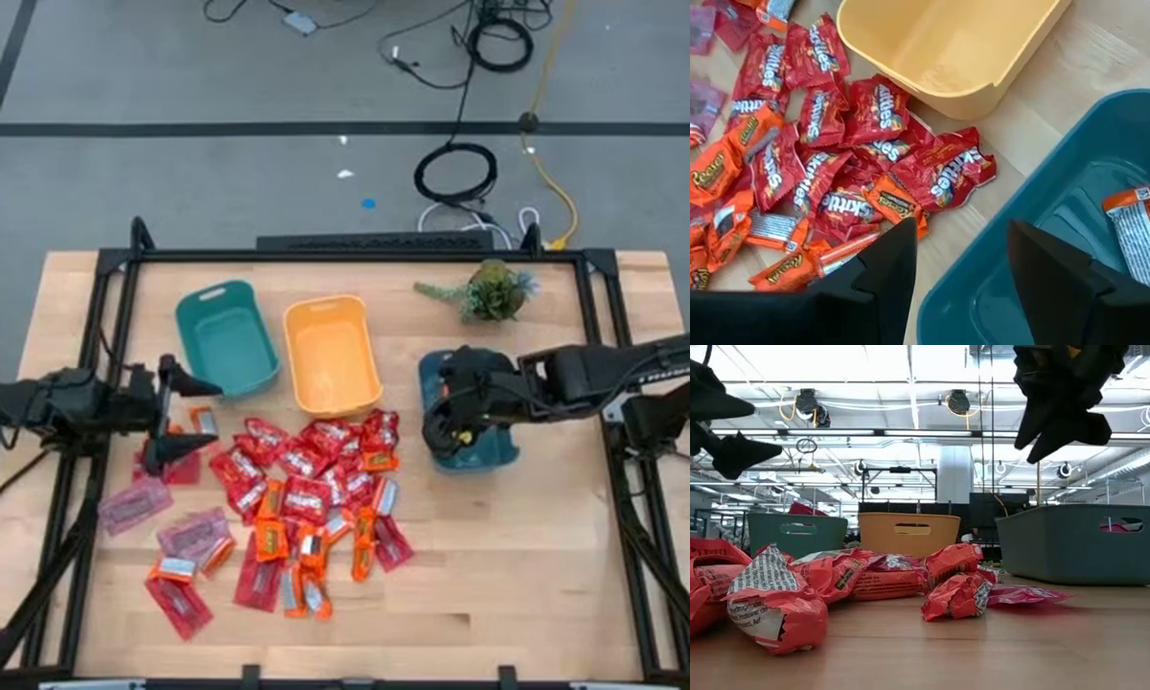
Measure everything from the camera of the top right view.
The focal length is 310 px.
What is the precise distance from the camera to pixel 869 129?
28.6cm

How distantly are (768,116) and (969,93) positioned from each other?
0.22 m

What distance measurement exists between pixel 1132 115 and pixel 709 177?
15.18 inches

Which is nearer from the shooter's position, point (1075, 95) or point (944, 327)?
point (944, 327)

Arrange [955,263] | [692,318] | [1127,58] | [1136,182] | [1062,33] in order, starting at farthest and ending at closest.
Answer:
[1062,33]
[1127,58]
[1136,182]
[955,263]
[692,318]

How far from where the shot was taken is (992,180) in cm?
26.2

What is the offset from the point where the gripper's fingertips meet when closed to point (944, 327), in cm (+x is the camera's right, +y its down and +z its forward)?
(0.0, 8.0, 8.7)

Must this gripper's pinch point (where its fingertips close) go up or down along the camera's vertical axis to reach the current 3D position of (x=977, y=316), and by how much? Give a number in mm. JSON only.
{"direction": "down", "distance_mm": 92}

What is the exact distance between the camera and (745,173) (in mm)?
338

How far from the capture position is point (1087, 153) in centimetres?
22.2

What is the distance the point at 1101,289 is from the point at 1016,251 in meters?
0.04

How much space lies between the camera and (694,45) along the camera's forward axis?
0.42m

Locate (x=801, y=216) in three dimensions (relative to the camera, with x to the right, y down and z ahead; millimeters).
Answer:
(-115, 42, 308)

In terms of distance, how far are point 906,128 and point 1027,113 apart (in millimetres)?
107

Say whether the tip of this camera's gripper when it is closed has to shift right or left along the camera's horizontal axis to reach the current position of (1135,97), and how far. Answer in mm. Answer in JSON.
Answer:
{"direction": "right", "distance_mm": 107}

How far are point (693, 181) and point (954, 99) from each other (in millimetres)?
295

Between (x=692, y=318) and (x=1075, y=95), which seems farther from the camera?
(x=1075, y=95)

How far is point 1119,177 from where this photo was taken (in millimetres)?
227

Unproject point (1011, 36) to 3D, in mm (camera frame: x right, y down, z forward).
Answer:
(85, -126, 284)

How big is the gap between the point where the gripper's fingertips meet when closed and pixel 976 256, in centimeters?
9.3

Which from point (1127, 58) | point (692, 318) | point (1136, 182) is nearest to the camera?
point (692, 318)

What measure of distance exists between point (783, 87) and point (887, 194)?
0.19 metres

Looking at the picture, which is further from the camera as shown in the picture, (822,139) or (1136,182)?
(822,139)

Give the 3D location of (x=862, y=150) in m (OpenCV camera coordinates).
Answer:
(-0.052, -0.020, 0.291)

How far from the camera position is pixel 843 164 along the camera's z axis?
296mm

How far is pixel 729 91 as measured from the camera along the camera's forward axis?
38.6 cm

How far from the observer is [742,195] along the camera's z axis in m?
0.32
